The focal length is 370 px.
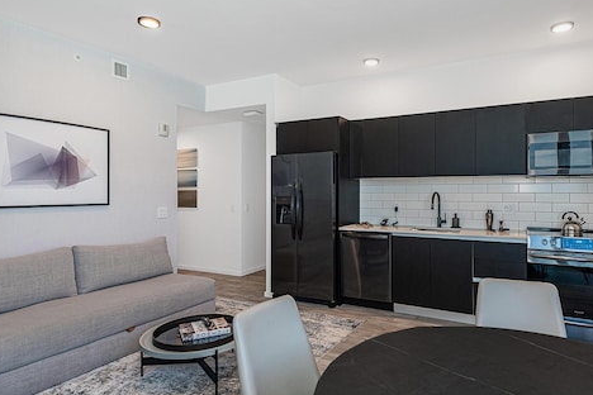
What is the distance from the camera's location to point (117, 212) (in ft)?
13.5

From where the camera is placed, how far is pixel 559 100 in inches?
132

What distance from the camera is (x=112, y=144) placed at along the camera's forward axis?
4.07 metres

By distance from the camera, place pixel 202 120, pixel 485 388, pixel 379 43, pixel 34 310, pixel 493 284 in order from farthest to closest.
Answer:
pixel 202 120 → pixel 379 43 → pixel 34 310 → pixel 493 284 → pixel 485 388

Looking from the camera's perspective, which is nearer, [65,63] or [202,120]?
[65,63]

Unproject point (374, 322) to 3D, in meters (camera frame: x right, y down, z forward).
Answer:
(0.82, 1.29, 3.88)

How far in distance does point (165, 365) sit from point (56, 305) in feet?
3.13

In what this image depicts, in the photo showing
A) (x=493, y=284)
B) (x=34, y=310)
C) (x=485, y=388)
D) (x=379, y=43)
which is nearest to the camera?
(x=485, y=388)

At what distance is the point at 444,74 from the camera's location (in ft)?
13.9

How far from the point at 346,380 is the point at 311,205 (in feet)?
10.8

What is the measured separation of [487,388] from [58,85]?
4.08m

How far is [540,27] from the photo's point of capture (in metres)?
3.12

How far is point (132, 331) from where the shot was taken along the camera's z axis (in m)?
3.23

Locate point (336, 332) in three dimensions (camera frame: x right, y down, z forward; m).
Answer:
(0.39, 1.28, 3.62)

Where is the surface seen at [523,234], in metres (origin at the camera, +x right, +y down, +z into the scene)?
(2.25, 0.37, 3.54)

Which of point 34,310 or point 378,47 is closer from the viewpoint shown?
point 34,310

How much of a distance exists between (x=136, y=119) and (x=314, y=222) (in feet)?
7.61

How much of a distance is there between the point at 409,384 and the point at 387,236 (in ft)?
9.85

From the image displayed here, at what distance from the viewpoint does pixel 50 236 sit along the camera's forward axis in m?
3.58

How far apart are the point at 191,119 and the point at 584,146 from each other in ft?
16.7

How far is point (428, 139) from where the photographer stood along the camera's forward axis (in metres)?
4.06

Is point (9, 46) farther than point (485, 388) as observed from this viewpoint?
Yes

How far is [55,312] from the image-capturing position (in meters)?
2.92
